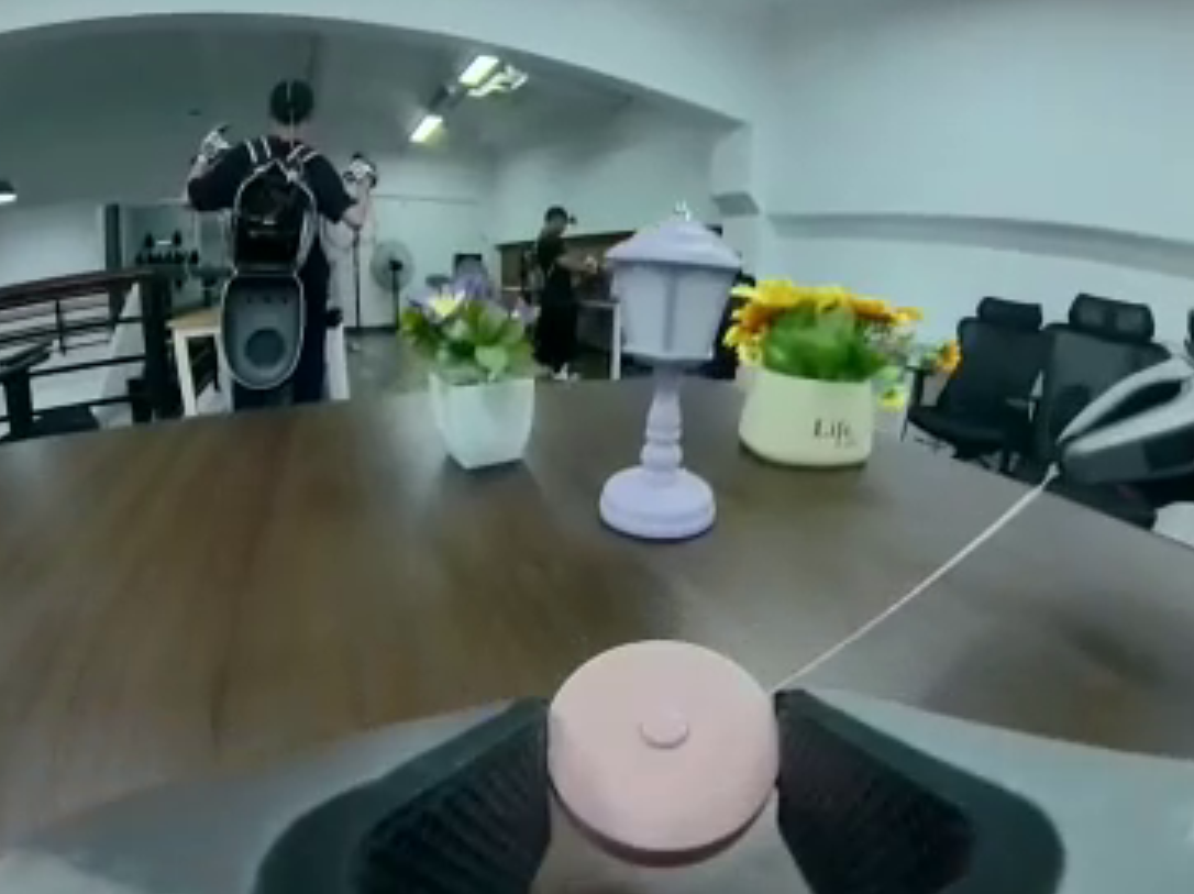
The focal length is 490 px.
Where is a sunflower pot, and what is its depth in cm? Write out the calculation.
Position in the image: (799, 423)
Opposite edges: (744, 413), (872, 428)
Apparent span = √((872 − 744)² + (428 − 413)²) = 129 px
True span ≈ 11.7 cm
Distance = focal length × true span ÷ apparent span = 490 × 11.7 ÷ 129 = 44.4 cm
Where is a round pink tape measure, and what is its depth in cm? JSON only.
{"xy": [658, 734], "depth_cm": 8.8}
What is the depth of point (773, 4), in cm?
269.3
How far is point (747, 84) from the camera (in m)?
2.834
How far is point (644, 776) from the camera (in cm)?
8.4
